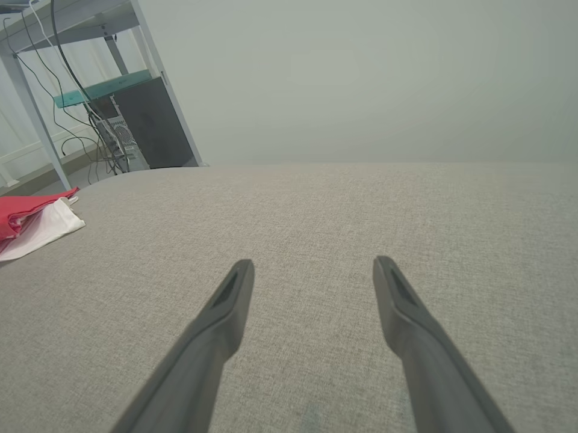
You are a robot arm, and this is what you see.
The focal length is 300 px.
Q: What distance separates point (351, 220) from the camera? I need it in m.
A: I'd say 0.268 m.
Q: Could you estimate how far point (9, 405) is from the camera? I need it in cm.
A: It's about 19.5 cm away.
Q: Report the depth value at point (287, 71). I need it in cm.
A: 70.2 cm.
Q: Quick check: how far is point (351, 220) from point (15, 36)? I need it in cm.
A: Approximately 151.7 cm.
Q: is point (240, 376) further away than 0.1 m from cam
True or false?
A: True
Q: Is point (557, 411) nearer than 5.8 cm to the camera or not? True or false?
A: False
